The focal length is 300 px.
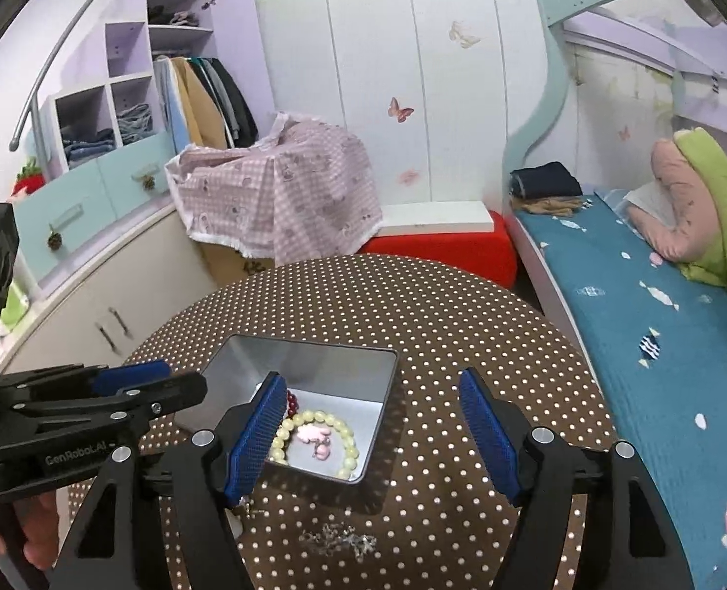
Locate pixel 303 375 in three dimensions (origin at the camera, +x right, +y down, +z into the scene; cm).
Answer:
(-5.0, 6.7, 24.4)

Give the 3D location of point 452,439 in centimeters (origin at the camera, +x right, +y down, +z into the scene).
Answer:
(6.6, 10.8, 20.2)

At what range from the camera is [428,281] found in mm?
374

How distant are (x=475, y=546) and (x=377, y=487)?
77 millimetres

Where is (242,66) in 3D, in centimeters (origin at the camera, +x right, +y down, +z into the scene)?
(-62.7, -117.4, 114.2)

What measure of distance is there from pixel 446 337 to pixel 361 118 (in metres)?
1.398

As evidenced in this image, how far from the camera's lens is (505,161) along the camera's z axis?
1.298 m

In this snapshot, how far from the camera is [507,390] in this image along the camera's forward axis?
0.737 ft

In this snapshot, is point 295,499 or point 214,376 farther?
point 214,376

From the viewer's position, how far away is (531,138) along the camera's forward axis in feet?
3.875

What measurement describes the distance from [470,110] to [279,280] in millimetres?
1321

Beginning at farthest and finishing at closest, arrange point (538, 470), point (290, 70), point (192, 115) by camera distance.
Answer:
point (290, 70) → point (192, 115) → point (538, 470)

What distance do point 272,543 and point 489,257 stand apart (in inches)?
52.28

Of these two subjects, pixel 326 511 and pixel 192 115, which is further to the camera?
pixel 192 115

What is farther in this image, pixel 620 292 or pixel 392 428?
pixel 620 292

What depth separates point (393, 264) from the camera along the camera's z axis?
421 mm

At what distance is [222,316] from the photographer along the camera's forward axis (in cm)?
38.7

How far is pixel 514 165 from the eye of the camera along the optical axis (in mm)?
1286

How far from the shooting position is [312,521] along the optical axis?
0.538 ft

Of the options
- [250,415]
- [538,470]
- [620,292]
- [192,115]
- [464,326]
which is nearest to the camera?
[538,470]

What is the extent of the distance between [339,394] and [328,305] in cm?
14.2

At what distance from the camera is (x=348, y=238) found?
1244mm

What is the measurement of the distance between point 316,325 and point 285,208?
0.607 m
